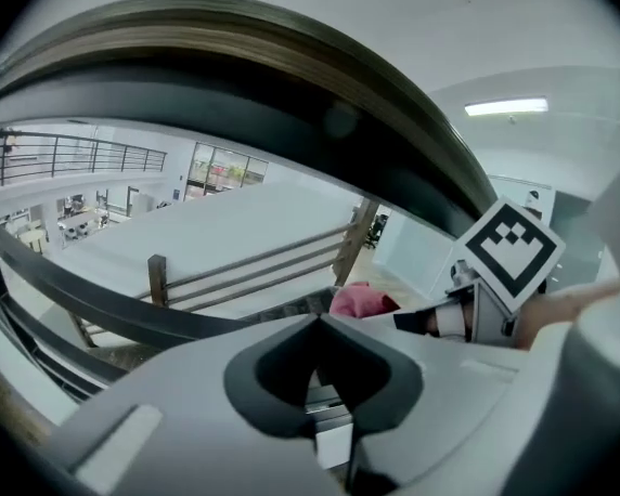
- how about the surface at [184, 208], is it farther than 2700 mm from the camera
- No
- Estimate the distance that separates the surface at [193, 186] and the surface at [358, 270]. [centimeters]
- It's about 709.9 cm.
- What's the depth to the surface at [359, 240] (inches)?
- Its depth is about 65.1 in.
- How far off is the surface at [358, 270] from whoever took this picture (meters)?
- It's about 2.610 m away.
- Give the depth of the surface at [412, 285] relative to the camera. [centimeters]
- The depth is 267.7 cm.
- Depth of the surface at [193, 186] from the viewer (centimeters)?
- The camera is 578.9 cm from the surface at [193, 186].
